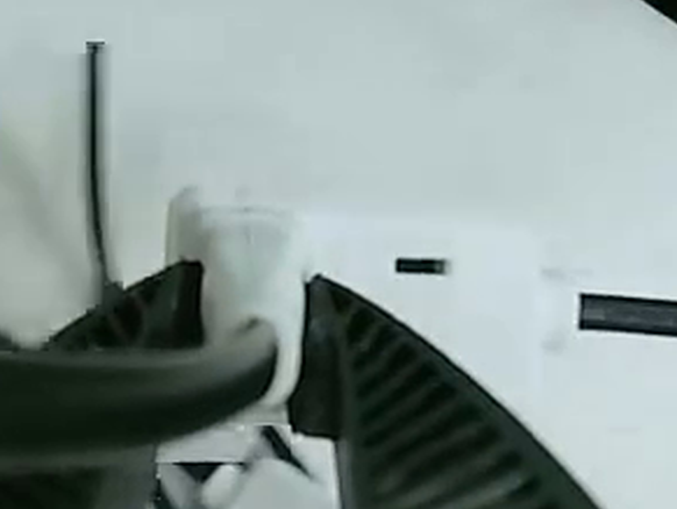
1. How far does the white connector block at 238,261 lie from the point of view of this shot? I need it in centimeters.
about 12.9 cm
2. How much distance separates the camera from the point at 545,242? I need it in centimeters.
about 35.7 cm
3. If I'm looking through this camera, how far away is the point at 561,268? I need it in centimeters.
about 35.4 cm
